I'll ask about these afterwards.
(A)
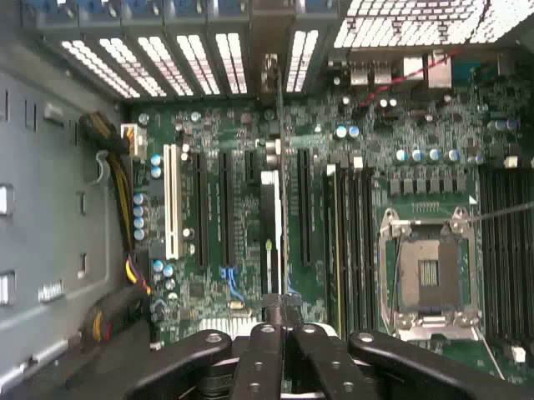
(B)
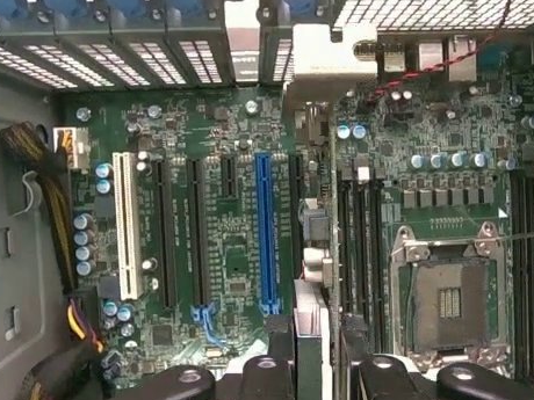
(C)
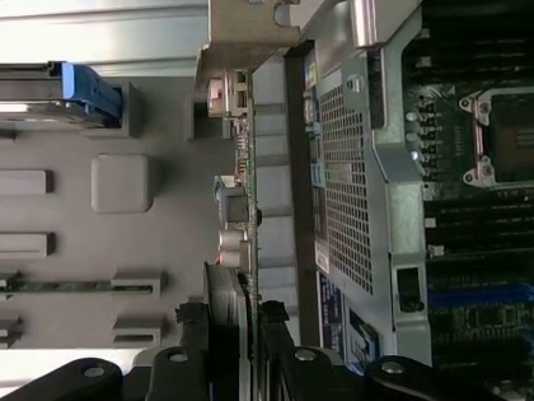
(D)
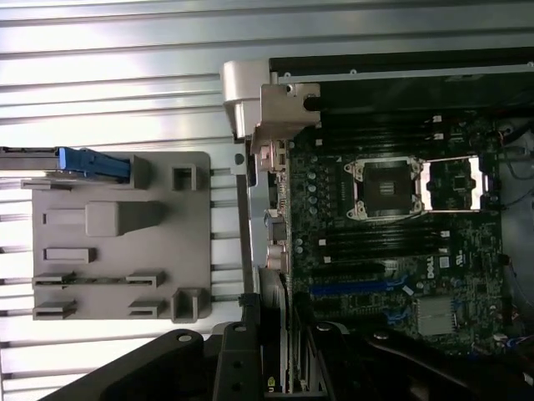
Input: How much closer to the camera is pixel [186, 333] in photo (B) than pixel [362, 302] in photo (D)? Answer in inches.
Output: 4.5
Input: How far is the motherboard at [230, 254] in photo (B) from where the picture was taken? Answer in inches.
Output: 11.1
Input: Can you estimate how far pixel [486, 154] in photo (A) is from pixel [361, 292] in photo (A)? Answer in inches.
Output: 5.8
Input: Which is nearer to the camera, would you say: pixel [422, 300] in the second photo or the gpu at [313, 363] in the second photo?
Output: gpu at [313, 363] in the second photo
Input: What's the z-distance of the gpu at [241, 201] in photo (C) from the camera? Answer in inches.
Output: 6.0
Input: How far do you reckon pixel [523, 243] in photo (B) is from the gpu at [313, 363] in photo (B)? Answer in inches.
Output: 8.5
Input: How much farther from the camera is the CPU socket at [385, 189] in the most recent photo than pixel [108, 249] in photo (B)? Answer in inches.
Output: 4.4
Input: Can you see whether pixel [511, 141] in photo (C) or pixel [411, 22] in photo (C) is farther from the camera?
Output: pixel [511, 141] in photo (C)
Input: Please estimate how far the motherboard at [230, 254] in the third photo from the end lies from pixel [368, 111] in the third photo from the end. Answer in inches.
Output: 4.8
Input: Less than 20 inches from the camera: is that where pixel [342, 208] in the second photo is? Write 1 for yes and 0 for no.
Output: 1
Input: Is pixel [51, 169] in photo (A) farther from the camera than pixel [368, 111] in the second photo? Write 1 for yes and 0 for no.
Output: 0
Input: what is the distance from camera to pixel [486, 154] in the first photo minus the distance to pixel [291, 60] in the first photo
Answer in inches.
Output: 2.4
